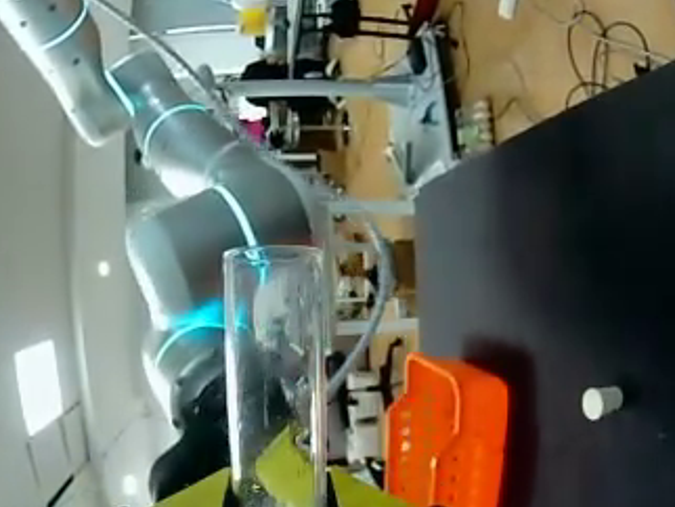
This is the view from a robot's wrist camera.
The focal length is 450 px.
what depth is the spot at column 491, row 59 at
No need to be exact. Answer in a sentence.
The distance between the lens and the spot at column 491, row 59 is 1.7 m.
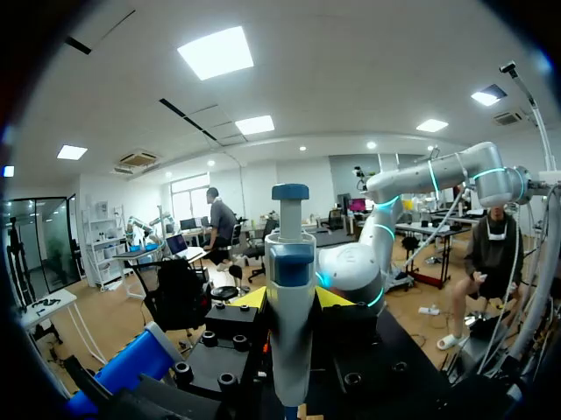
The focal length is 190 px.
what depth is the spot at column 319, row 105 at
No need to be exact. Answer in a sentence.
The distance between the lens and the spot at column 319, row 105 is 2.5 m.
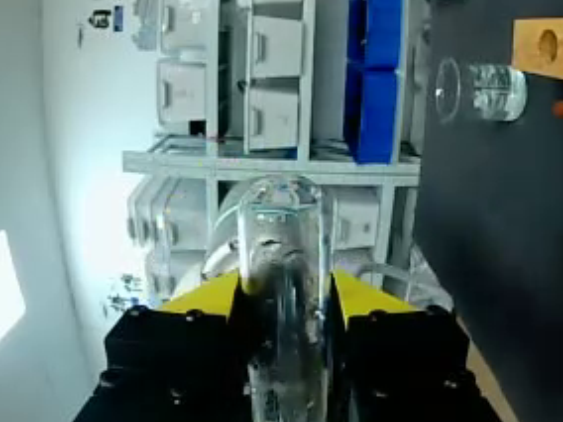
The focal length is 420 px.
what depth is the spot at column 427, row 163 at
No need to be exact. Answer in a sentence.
The distance between the lens and the spot at column 427, row 163 is 0.7 m.
